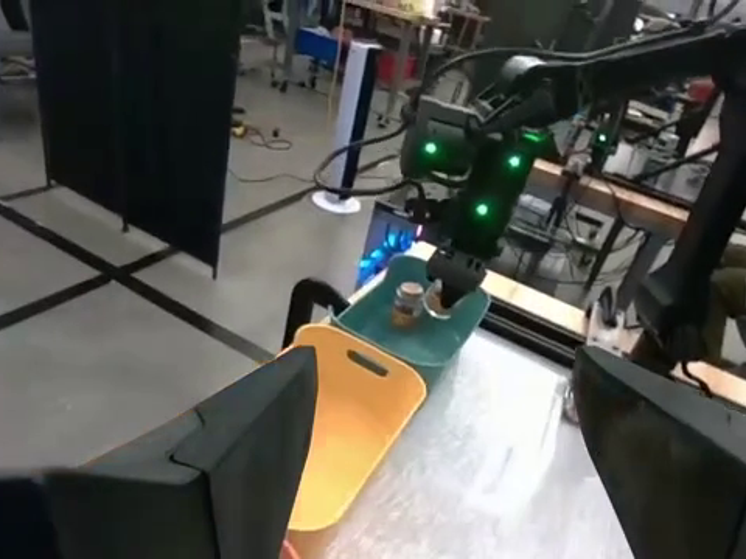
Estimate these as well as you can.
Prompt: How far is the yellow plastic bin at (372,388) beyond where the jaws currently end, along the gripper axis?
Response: 346 mm

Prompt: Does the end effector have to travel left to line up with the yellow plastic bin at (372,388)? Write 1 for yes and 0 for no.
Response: 1

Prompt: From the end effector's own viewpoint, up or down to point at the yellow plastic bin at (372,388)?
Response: down

